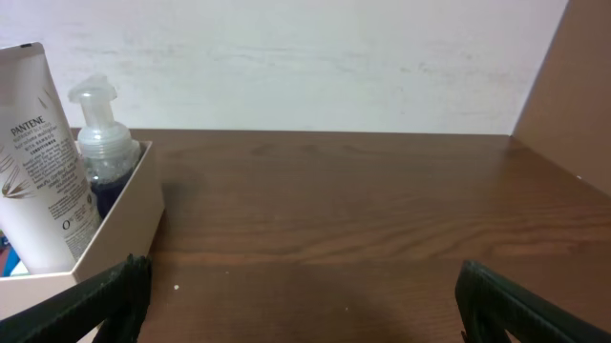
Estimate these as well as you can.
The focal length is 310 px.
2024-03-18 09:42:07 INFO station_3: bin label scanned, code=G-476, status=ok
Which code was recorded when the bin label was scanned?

The recorded code was G-476.

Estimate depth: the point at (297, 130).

630 millimetres, roughly.

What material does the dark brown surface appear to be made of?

Wood or wood-look laminate

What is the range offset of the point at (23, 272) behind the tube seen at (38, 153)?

About 83 millimetres.

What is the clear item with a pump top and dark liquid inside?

It is a pump bottle, like the kind used for soap.

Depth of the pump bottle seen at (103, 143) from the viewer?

About 268 millimetres.

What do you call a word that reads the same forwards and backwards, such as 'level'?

A palindrome

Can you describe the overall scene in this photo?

A mostly empty dark brown surface with visible grain stretches out in front of a pale wall. On the left, a light-coloured container holds a white Pantene tube and a clear pump bottle with dark liquid. Two black gripper fingers reach in from the bottom corners.

